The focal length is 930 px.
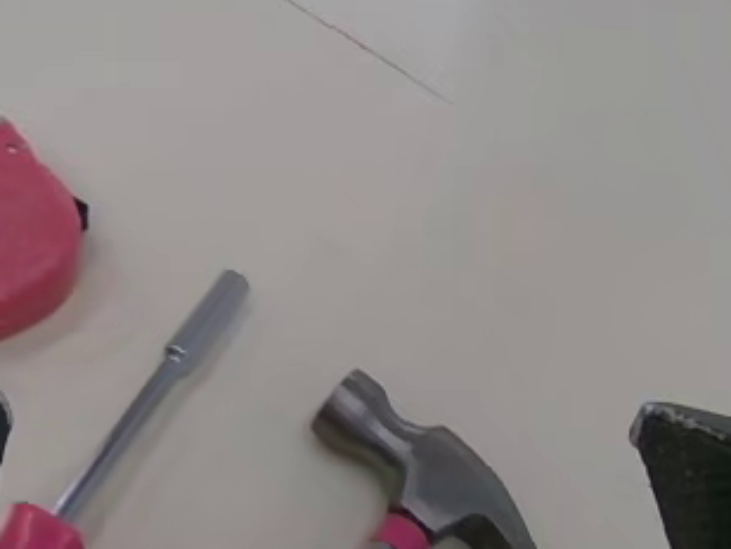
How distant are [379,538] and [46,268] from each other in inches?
4.27

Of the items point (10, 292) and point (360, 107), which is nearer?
point (10, 292)

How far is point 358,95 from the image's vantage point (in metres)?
0.32

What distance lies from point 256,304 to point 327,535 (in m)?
0.07

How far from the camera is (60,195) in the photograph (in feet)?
0.81

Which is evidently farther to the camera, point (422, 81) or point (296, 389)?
point (422, 81)

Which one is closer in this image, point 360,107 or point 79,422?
point 79,422

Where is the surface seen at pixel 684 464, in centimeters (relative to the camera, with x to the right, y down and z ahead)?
(3.1, 1.9, 9.4)

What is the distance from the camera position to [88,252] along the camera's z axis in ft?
0.83

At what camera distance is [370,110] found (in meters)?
0.32

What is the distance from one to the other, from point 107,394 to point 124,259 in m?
0.04

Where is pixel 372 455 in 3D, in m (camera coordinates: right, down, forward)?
(0.001, 0.045, 0.228)

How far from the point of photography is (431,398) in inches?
9.81

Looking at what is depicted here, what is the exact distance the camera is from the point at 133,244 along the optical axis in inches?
10.17

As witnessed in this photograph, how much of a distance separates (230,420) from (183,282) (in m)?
0.04

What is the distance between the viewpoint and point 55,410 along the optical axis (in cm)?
22.1

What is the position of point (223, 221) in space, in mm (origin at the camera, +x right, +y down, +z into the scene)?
(-42, -15, 272)

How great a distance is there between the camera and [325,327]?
256 millimetres

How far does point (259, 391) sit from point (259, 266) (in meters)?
0.04

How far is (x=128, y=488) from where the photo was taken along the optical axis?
214 millimetres

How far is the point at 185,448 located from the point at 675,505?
0.490ft
